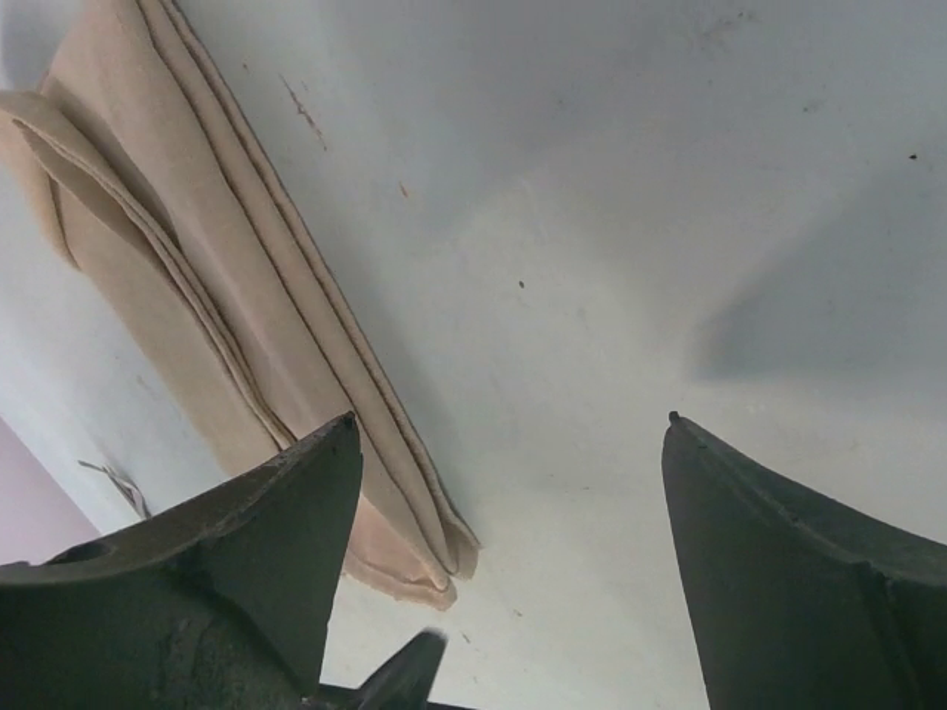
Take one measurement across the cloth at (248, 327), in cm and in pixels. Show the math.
True size: about 26.1 cm
Opposite edges: (60, 46), (437, 607)
Size in pixels = sqrt((437 - 60)^2 + (607 - 46)^2) = 676 px
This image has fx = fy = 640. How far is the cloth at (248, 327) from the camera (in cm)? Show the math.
Distance = focal length * true size / size in pixels = 640 * 26.1 / 676 = 24.7 cm
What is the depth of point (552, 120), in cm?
14.4
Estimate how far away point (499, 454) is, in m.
0.220
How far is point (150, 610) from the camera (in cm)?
6.3
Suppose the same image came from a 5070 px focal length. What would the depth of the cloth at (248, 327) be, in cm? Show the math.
Distance = focal length * true size / size in pixels = 5070 * 26.1 / 676 = 195.8 cm
